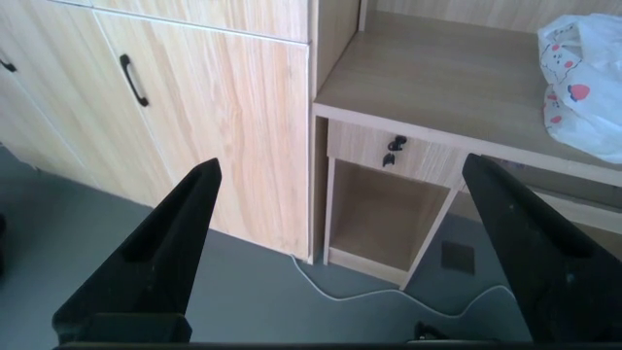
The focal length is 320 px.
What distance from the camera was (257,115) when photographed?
0.616 m

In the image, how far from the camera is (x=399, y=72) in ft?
2.039

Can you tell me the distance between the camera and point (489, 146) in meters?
0.505

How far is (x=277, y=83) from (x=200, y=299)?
0.726 meters

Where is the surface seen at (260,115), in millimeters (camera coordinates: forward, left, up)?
(614, 99, 131)

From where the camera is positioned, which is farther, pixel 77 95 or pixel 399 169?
pixel 77 95

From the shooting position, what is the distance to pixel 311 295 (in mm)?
980

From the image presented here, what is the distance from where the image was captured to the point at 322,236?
0.958 metres

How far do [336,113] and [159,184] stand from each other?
0.636 metres

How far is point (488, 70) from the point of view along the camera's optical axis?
63.2 centimetres

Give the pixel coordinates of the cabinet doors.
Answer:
[204,107]

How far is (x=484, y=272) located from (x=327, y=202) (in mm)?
612

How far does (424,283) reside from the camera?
1.001 m

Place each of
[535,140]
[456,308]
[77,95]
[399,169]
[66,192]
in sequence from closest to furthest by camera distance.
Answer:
1. [535,140]
2. [399,169]
3. [77,95]
4. [456,308]
5. [66,192]

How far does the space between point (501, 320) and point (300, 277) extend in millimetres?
603

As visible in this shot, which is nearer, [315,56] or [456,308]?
[315,56]

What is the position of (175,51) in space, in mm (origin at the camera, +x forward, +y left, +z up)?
(568, 245, 238)

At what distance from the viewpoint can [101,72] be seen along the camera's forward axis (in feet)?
2.206
